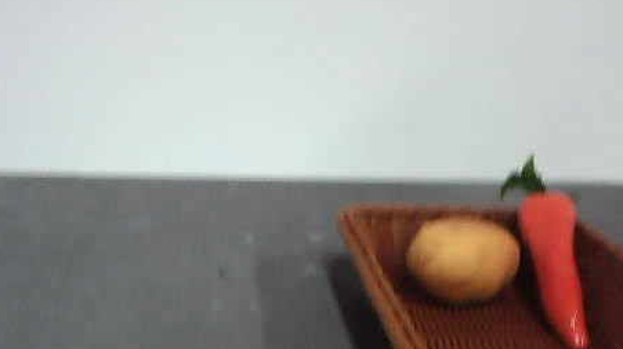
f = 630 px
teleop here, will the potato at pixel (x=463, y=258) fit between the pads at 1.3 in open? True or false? false
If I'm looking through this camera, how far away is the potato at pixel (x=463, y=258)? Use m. about 0.432 m
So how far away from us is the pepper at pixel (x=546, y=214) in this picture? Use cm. about 46.9 cm
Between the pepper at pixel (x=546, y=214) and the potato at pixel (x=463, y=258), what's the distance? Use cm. about 8.9 cm
